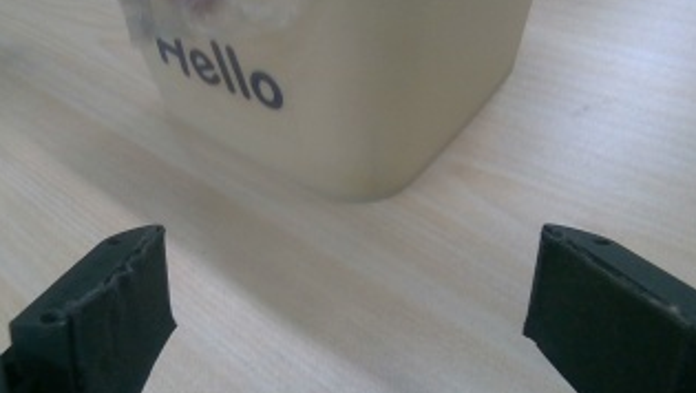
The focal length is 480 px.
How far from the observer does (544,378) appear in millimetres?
143

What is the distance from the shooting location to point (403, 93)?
16.0cm

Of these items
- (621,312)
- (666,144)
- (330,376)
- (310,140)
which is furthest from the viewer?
(666,144)

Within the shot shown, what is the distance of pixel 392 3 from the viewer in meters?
0.134

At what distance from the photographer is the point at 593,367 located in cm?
8.1

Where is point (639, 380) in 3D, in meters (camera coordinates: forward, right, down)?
(0.072, 0.042, 0.027)

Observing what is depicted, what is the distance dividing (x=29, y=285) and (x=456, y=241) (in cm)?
16.0

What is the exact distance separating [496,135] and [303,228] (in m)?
0.095

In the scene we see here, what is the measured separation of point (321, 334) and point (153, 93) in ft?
0.551

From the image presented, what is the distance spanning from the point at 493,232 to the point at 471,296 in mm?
29

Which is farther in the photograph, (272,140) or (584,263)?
(272,140)

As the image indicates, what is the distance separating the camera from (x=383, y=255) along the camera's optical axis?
17.4 cm

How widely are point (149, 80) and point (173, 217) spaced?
0.108 m

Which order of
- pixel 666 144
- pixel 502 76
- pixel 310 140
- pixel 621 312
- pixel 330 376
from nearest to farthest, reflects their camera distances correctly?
pixel 621 312 → pixel 330 376 → pixel 310 140 → pixel 666 144 → pixel 502 76

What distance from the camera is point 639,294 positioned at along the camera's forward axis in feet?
0.235

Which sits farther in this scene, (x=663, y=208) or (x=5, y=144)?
(x=5, y=144)

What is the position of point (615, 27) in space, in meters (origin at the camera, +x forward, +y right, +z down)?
(0.270, 0.141, -0.089)

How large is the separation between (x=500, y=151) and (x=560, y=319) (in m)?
0.131

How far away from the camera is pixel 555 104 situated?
22.8cm

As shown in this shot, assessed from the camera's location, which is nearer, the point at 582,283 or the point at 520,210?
the point at 582,283

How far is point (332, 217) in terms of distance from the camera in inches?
7.35

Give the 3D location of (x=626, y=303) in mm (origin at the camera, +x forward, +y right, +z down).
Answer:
(73, 40, 16)

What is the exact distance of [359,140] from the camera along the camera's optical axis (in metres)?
0.166
